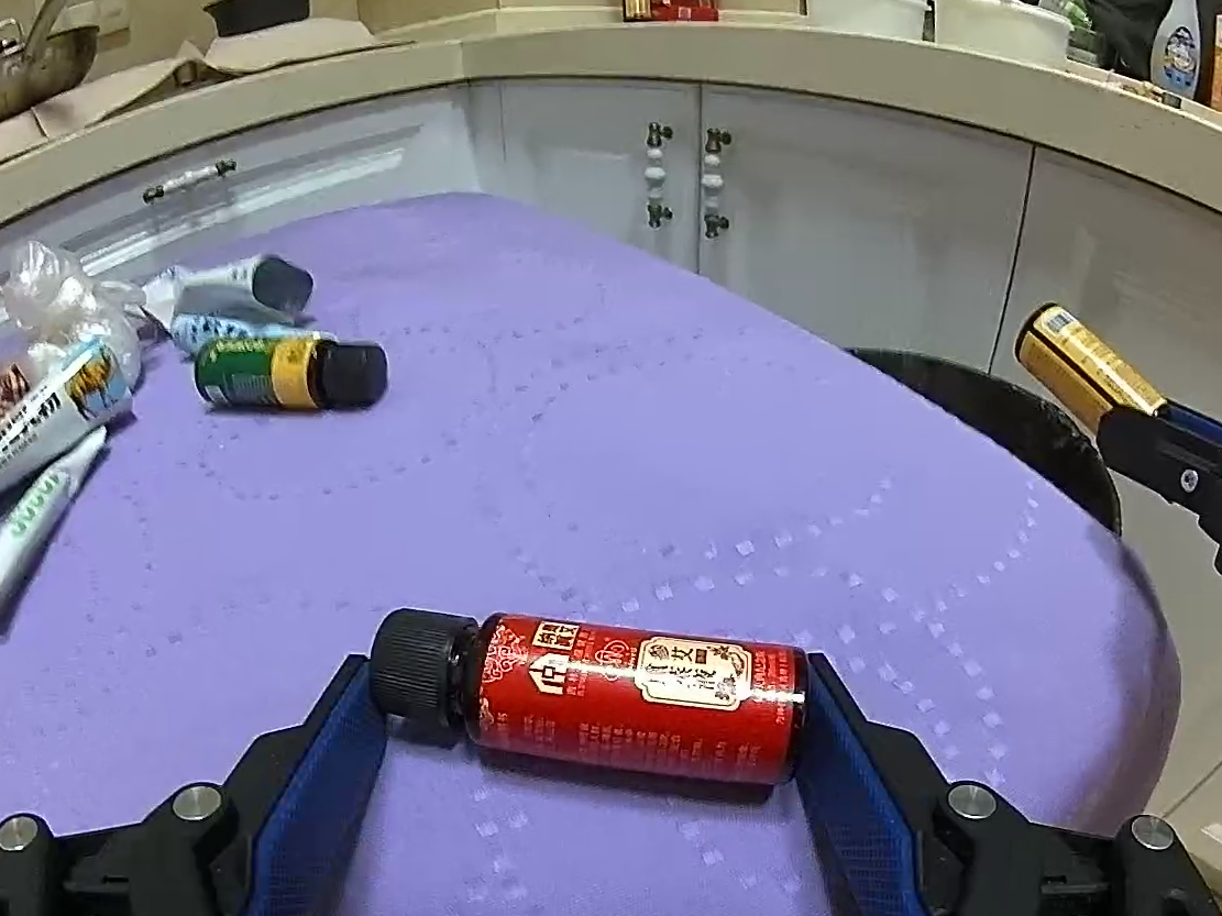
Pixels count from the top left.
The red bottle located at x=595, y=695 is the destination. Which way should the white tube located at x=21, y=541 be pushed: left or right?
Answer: Right
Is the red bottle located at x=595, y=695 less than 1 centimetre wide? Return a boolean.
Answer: False
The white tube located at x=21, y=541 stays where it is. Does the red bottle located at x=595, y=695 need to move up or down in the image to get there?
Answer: Up
